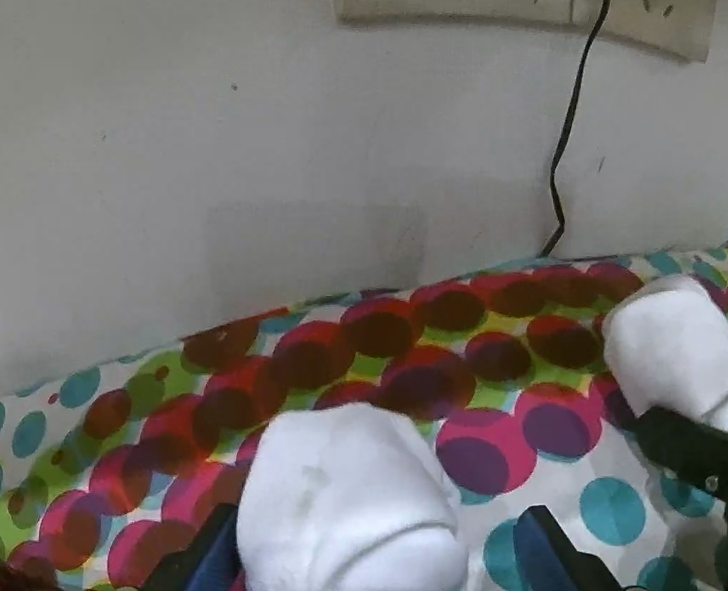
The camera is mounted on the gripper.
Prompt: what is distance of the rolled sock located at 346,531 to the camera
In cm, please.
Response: The camera sees the rolled sock located at 346,531 at a depth of 7.7 cm.

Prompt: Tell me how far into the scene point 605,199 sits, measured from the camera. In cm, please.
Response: From the viewpoint of this photo, point 605,199 is 18.9 cm away.

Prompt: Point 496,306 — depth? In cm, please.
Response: The z-distance from the camera to point 496,306 is 18.0 cm.

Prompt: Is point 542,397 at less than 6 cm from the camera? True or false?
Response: False.

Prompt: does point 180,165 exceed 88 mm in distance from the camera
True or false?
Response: True.

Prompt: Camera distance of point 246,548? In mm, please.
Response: The distance from the camera to point 246,548 is 82 mm.

